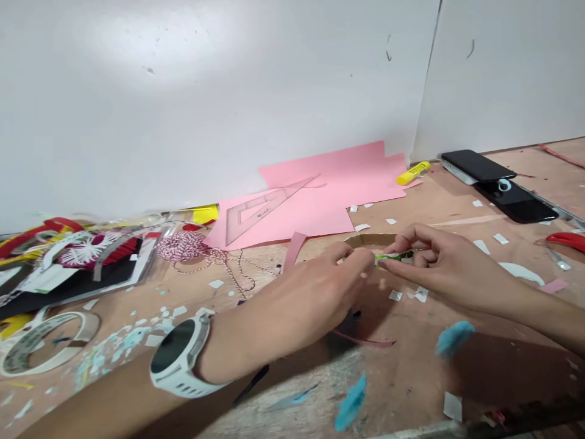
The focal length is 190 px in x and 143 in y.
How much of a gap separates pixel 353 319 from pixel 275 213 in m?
0.29

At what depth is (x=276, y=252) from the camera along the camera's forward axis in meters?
0.37

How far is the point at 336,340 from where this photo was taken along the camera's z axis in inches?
9.05

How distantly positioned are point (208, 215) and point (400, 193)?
461 millimetres

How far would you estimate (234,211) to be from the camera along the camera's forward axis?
0.48 m

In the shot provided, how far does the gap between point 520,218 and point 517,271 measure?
5.95 inches

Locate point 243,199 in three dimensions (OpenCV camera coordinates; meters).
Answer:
(-0.114, -0.063, 0.501)

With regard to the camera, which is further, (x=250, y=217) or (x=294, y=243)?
(x=250, y=217)

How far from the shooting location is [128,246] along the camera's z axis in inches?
18.40

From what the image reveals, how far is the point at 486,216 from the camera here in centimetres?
29.6

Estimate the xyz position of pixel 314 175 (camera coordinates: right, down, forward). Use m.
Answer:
(0.054, -0.140, 0.457)

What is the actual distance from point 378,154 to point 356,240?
0.30 metres

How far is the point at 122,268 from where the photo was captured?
45.4 centimetres

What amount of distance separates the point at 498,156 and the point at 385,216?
421 mm

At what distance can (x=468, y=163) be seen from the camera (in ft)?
1.17

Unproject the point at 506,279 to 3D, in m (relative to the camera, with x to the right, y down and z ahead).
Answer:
(0.175, 0.066, 0.123)

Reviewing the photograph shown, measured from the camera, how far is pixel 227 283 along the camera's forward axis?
1.139 ft

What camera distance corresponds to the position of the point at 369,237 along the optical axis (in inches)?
11.72

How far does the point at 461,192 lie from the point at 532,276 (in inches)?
9.56
